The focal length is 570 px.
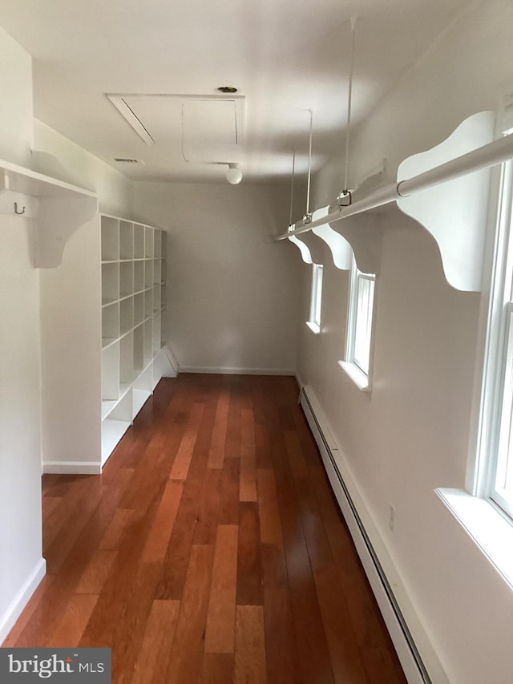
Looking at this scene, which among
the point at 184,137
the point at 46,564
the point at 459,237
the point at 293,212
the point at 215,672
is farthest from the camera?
the point at 293,212

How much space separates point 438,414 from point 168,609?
59.3 inches

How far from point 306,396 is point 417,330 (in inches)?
130

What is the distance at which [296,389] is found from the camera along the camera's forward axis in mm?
6828

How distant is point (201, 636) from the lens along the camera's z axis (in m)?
2.43

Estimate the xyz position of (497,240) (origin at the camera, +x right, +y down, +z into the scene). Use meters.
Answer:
(0.73, -0.31, 1.74)

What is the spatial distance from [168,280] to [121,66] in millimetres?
4806

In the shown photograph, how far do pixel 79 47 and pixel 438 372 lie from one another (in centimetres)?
197

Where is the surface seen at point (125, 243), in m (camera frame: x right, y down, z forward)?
(-1.21, -0.91, 5.29)

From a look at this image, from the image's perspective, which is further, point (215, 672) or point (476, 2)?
point (215, 672)

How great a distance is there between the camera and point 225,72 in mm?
2652

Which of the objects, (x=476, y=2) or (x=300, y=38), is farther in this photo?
(x=300, y=38)

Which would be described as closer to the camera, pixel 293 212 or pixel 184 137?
pixel 184 137

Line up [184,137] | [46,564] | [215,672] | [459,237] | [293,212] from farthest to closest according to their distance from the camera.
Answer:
[293,212] > [184,137] > [46,564] > [215,672] > [459,237]

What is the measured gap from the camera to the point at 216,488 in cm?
398

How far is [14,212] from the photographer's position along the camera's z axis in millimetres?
2332

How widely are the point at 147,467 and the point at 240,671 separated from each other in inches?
88.6

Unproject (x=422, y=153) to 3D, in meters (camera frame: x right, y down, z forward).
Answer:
(0.53, -0.60, 1.83)

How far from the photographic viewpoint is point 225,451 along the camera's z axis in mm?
4723

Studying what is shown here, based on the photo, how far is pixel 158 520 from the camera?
3457 mm

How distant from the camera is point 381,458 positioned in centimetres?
296

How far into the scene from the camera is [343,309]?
421 centimetres

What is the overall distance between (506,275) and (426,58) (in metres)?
1.16
